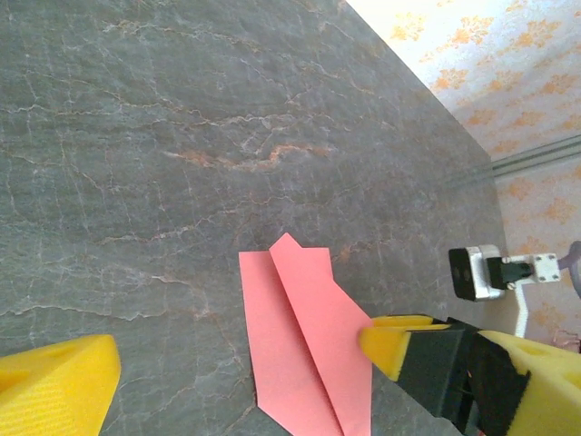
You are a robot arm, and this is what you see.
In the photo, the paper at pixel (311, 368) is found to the right of the gripper.
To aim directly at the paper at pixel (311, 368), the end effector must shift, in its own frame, down.
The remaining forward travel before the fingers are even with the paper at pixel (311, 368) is 125 millimeters.
